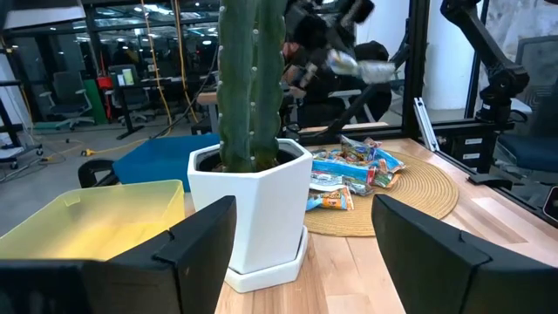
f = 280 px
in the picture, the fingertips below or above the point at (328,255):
above
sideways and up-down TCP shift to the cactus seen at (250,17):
left by 3.8 cm, up by 8.8 cm
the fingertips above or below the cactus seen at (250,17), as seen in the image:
below
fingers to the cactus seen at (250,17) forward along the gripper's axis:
18.0 cm
